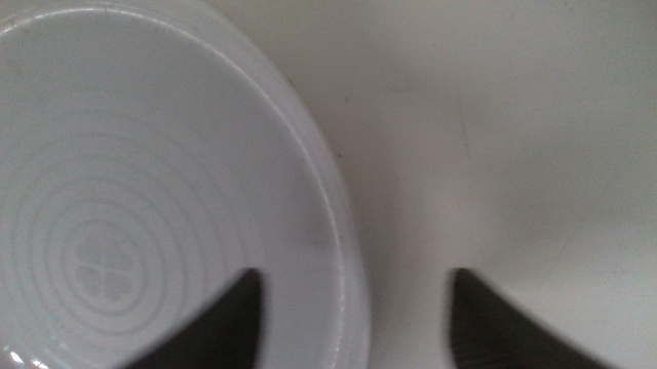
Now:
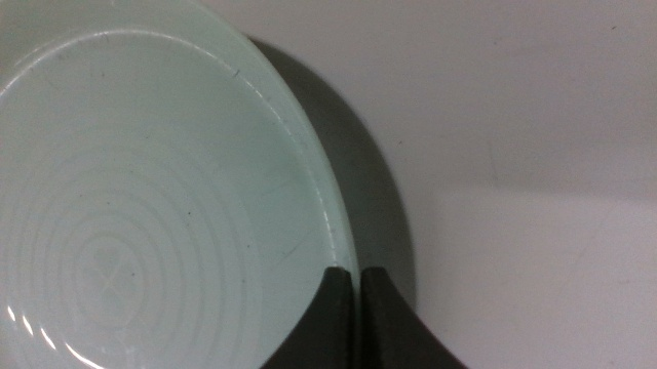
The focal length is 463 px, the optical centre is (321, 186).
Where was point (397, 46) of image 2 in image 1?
out of view
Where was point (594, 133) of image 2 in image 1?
[584, 73]
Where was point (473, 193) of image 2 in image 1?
[432, 154]
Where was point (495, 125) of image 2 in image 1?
[459, 66]
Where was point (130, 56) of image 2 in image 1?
out of view
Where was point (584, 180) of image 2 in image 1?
[568, 135]
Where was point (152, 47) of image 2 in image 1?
out of view
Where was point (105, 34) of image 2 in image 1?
out of view
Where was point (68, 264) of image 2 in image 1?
out of view
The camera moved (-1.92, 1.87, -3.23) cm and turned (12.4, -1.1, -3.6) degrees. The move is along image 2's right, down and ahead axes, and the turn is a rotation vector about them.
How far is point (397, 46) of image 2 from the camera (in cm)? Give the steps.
Same point in image 1: out of view, so can't triangulate
Depth ≈ 17.3 cm
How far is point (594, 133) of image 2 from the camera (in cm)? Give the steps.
Same point in image 1: (584, 73)
Lens distortion: small
With the camera's turn undone = (584, 73) rotated by (-12.4, 1.1, 3.6) degrees = (593, 191)
Parallax in y = 191 - 133 = 58 px
Pixels from centre = 191 - 186 = 5 px
Depth = (focal length × move down - pixels from centre × move ahead) / parallax = (463 × 1.87 - 5 × (-3.23)) / 58 = (865.81 - (-16.15)) / 58 = 881.96 / 58 = 15.2 cm
